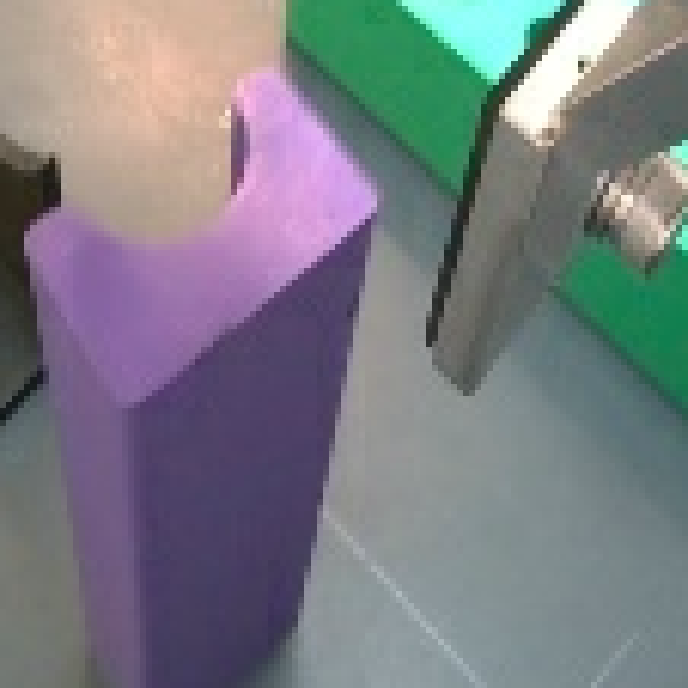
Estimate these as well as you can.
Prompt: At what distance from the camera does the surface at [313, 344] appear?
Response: It's roughly 0.190 m from the lens.

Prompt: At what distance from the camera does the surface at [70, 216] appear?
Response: It's roughly 0.169 m from the lens.

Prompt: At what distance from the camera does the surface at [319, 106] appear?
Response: It's roughly 0.395 m from the lens.

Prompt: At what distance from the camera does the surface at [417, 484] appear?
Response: It's roughly 0.328 m from the lens.

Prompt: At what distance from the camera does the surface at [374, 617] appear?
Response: It's roughly 0.306 m from the lens.

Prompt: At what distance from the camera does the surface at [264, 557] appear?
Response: It's roughly 0.243 m from the lens.

